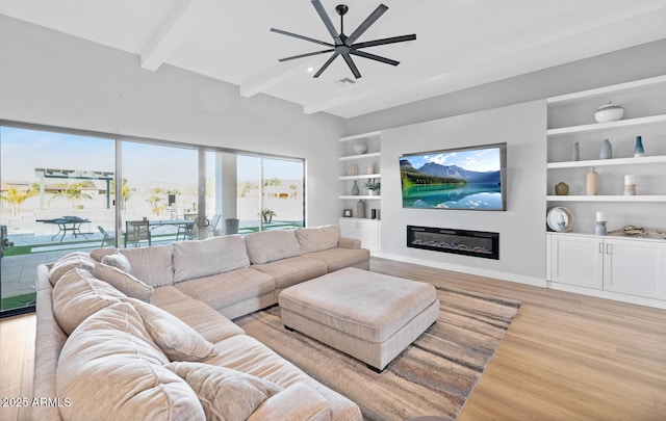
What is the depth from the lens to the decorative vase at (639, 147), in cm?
353.7
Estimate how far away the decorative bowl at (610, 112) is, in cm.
366.4
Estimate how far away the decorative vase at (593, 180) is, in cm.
386.3
